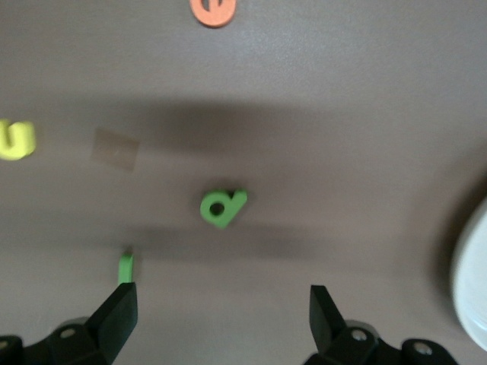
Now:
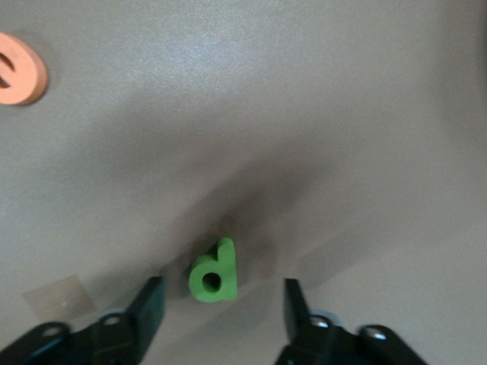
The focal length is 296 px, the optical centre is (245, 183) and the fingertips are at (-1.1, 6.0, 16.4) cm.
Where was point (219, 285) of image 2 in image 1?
[219, 214]
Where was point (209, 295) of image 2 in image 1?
[208, 215]
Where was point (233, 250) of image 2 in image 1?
[244, 201]
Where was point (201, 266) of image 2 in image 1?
[218, 196]
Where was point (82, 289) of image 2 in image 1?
[134, 153]
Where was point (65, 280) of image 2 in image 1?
[128, 139]
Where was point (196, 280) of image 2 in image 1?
[209, 202]
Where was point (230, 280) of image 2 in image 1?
[228, 216]
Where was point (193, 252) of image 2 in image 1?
[218, 183]
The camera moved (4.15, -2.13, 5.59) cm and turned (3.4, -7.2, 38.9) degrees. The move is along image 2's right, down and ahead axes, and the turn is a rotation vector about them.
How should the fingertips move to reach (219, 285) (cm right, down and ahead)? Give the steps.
In image 1: (219, 214)
Lens distortion: small
Without the rotation = (219, 214) rotated by (-3.4, 7.2, -38.9) degrees = (285, 228)
Disparity in x = 285 − 219 = 66 px
Pixels from centre = 285 − 245 = 40 px
Depth = (focal length × move right − pixels from centre × move ahead) / disparity = (296 × 4.15 − 40 × 5.59) / 66 = (1228.4 − 223.6) / 66 = 1004.8 / 66 = 15.2 cm
Right of the camera = (x − centre x) × depth / focal length = (219 − 245) × 15.2 / 296 = -1.3 cm
Down from the camera = (y − centre y) × depth / focal length = (285 − 183) × 15.2 / 296 = 5.2 cm
Offset = (right, down, depth) − fingertips = (-1.3, 5.2, 15.2) − (-1.1, 6.0, 16.4) = (-0.2, -0.8, -1.2) cm
Between the fingers? yes
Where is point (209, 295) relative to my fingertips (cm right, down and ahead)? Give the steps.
In image 1: (208, 215)
Lens distortion: small
Without the rotation = (208, 215) rotated by (-3.4, 7.2, -38.9) degrees = (277, 236)
Disparity in x = 277 − 209 = 68 px
Pixels from centre = 277 − 245 = 32 px
Depth = (focal length × move right − pixels from centre × move ahead) / disparity = (296 × 4.15 − 32 × 5.59) / 68 = (1228.4 − 178.88) / 68 = 1049.52 / 68 = 15.4 cm
Right of the camera = (x − centre x) × depth / focal length = (209 − 245) × 15.4 / 296 = -1.9 cm
Down from the camera = (y − centre y) × depth / focal length = (295 − 183) × 15.4 / 296 = 5.8 cm
Offset = (right, down, depth) − fingertips = (-1.9, 5.8, 15.4) − (-1.1, 6.0, 16.4) = (-0.8, -0.2, -1.0) cm
Between the fingers? yes
